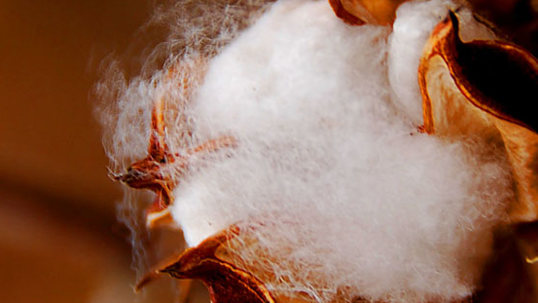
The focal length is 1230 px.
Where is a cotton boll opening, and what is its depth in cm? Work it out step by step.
Pixel: (326, 156)
Opposite edges: (171, 62), (484, 252)
Apparent size = sqrt((484 - 171)^2 + (252 - 62)^2) = 366 px
Actual size: about 3.5 cm
Depth = focal length * actual size / apparent size = 1230 * 3.5 / 366 = 11.8 cm
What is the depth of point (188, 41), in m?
0.130
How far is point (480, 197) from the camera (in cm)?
11.7
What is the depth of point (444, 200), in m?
0.116
